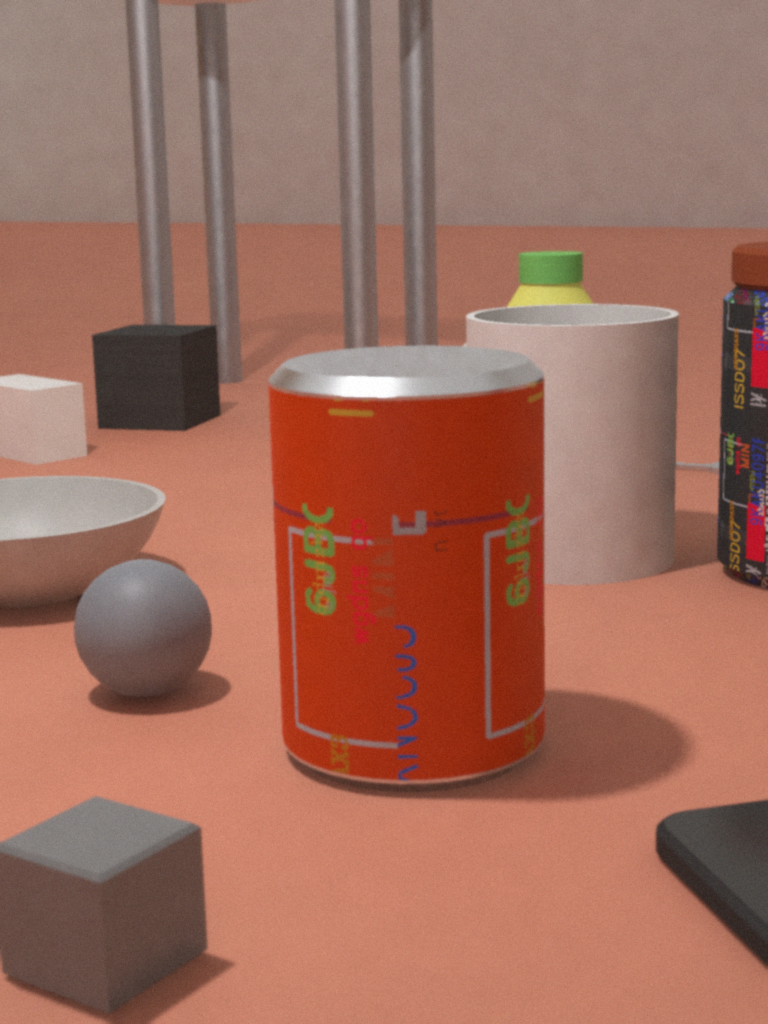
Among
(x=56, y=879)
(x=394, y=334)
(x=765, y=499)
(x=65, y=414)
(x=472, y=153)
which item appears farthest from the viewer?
(x=472, y=153)

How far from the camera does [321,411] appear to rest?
0.40 m

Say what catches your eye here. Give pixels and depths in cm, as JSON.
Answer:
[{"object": "cube", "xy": [156, 377], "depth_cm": 96.8}]

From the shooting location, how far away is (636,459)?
0.60 metres

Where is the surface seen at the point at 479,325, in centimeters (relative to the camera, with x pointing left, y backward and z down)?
(-3.7, -60.9, -7.2)

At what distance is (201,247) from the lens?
2.95 m

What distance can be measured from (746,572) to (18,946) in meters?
0.35

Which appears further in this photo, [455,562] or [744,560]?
[744,560]

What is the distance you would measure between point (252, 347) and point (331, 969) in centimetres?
109.4

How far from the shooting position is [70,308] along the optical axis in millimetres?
1795

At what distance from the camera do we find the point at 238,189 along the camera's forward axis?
3947 millimetres

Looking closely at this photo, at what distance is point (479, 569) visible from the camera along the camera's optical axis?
402 mm

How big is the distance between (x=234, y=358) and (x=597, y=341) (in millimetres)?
614

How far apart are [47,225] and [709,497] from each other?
3.60m

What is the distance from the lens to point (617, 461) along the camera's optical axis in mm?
599

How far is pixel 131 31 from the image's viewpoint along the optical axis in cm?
106.0

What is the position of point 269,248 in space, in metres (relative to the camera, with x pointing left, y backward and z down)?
(0.209, -2.864, -0.480)

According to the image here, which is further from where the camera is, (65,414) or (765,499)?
(65,414)
